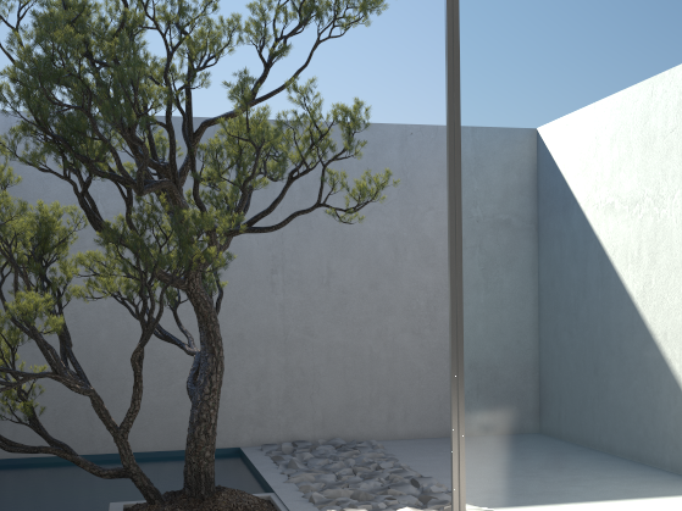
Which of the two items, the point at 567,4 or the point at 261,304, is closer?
the point at 567,4

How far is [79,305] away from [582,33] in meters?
6.21

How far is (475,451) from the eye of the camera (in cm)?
342

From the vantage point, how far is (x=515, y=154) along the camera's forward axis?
11.5 feet

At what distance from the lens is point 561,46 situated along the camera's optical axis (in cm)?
355

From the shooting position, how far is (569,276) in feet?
11.5

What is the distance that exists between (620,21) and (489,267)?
3.07ft

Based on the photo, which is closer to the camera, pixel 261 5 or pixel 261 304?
pixel 261 5

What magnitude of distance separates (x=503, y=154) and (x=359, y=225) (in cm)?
592

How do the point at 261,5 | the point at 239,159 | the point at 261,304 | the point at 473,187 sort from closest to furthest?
the point at 473,187, the point at 239,159, the point at 261,5, the point at 261,304

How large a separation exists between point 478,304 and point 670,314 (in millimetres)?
684

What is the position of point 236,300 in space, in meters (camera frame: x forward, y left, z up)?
(9.16, 0.87, -0.38)

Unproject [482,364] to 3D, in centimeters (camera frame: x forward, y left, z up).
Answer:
(344, -46, -35)

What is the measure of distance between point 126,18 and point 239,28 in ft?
2.19

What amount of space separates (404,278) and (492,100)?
5.99m

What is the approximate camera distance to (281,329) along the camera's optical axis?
30.3ft

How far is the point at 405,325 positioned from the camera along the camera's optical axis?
30.9ft

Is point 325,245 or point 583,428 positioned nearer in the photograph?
point 583,428

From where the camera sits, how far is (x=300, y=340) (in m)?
9.25

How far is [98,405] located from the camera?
237 inches

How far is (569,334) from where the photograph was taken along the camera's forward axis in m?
3.50

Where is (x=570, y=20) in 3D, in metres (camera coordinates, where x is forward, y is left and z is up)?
(3.55, -0.75, 0.77)

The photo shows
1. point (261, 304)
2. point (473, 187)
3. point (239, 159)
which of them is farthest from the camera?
point (261, 304)
